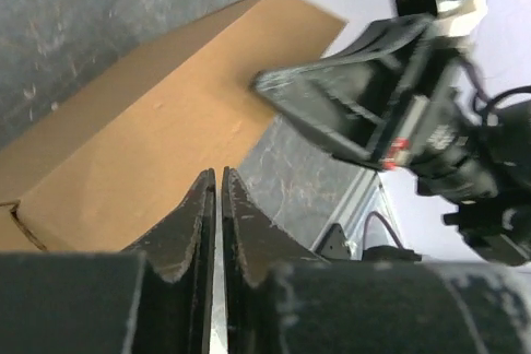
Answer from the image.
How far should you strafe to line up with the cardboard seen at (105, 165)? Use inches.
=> 2.0 inches to the left, roughly.
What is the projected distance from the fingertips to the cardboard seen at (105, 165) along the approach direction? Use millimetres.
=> Looks like 28 millimetres.
